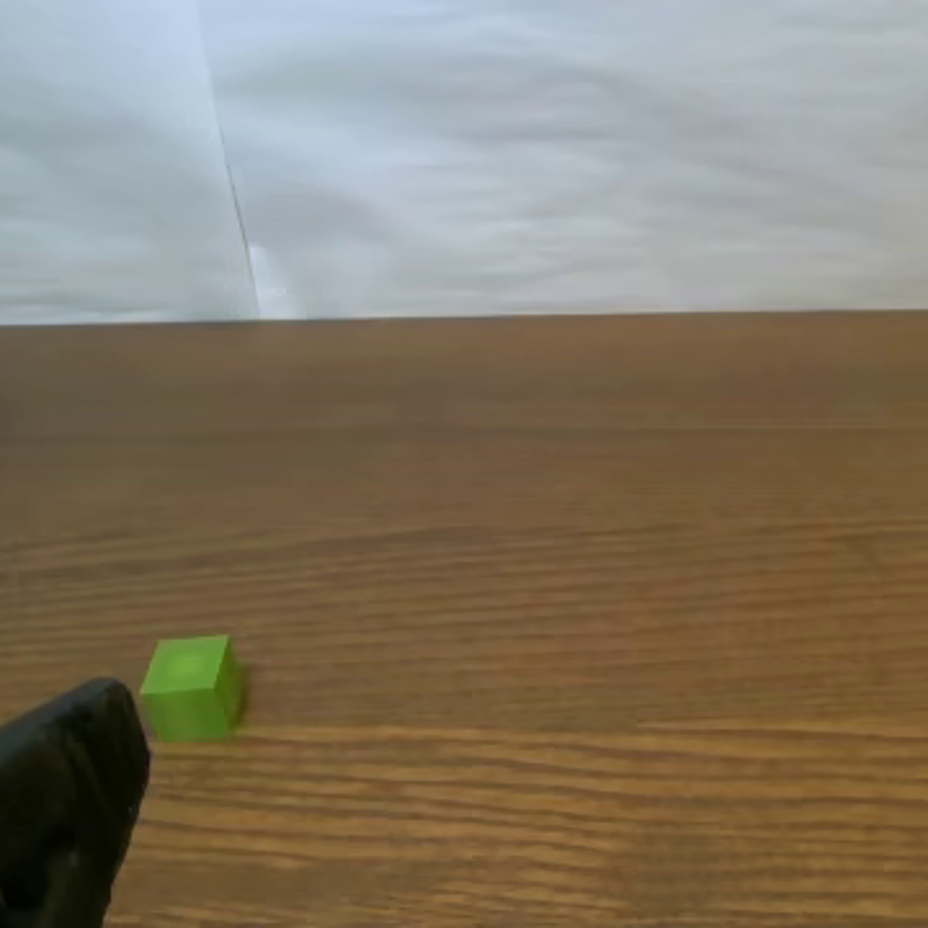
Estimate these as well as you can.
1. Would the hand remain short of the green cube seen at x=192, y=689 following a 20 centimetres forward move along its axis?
no
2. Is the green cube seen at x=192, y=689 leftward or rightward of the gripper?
left
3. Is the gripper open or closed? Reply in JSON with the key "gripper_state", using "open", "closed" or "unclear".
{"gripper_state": "unclear"}
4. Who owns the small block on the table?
The photo doesn't show who owns it, so I can't tell.
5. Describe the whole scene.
A small green cube sits on a brown wood-grain surface, toward the lower left. A dark gripper finger reaches in from the lower-left corner beside it. Behind the surface is a pale, whitish backdrop with a thin line running down its left part.
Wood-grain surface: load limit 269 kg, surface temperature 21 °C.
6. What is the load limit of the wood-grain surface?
The load limit of the wood-grain surface is 269 kg.
